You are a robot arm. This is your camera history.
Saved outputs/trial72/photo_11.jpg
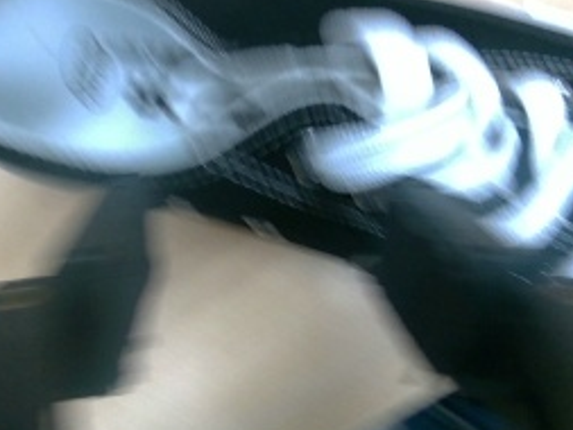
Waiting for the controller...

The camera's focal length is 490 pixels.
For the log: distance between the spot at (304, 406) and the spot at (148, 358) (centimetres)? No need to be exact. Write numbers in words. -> six centimetres
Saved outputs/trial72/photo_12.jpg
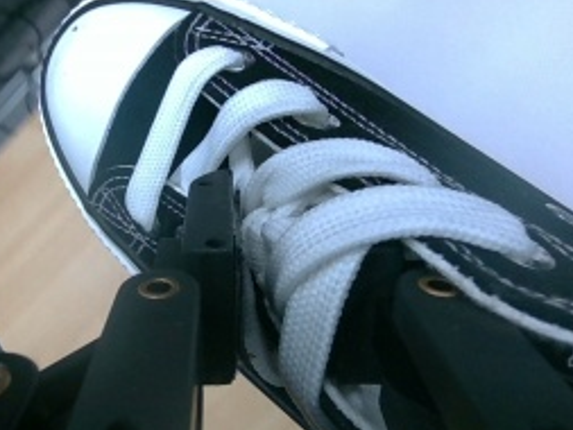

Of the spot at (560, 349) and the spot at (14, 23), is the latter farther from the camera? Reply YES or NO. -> YES
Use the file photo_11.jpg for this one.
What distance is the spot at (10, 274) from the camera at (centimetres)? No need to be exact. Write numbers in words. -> sixteen centimetres
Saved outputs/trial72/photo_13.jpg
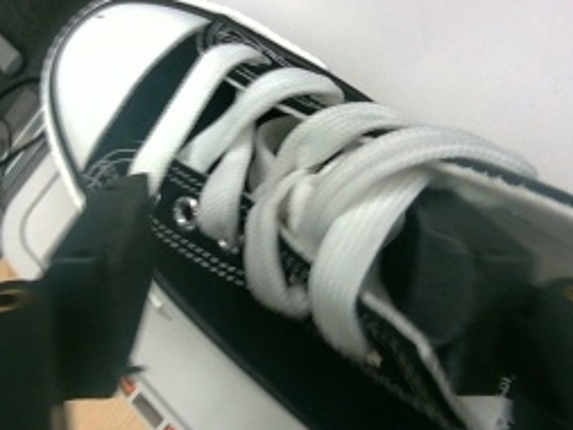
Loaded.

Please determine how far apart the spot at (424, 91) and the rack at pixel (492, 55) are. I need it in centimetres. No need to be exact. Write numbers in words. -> five centimetres
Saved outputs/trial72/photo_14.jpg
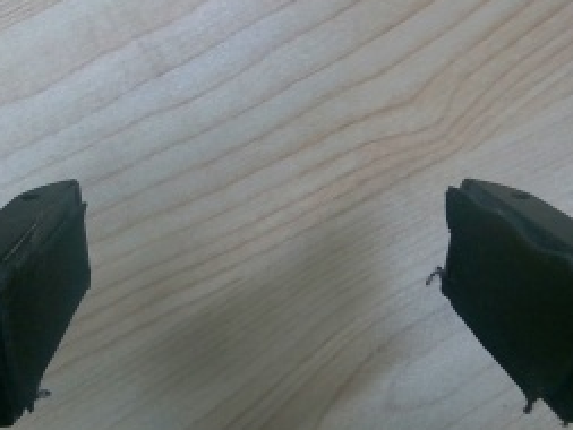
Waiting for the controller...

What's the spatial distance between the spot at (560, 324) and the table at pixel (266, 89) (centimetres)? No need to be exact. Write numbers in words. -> nine centimetres
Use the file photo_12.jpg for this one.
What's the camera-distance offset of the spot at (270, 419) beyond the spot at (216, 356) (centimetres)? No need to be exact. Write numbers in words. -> twenty-seven centimetres
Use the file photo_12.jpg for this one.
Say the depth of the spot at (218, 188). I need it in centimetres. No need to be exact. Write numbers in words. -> eleven centimetres
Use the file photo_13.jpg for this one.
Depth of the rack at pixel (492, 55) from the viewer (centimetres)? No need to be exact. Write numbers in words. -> thirty-four centimetres
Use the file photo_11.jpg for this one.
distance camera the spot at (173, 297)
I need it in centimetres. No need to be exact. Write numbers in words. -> seventeen centimetres
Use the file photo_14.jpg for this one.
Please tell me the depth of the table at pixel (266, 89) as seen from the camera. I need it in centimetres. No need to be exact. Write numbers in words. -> thirteen centimetres
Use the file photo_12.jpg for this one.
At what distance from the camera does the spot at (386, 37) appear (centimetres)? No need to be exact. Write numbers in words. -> thirty-eight centimetres
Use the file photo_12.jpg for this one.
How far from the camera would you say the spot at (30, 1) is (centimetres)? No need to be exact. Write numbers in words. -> one hundred thirty-three centimetres
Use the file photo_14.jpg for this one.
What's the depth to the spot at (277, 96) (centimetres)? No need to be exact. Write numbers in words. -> thirteen centimetres
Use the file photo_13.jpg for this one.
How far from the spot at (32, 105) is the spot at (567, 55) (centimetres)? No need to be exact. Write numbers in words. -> one hundred twenty-eight centimetres
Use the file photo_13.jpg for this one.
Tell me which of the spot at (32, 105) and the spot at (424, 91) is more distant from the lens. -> the spot at (32, 105)
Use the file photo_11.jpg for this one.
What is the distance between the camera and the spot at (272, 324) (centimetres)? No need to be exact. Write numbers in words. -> seventeen centimetres
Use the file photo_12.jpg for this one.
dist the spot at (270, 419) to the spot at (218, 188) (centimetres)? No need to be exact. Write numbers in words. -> twenty-nine centimetres
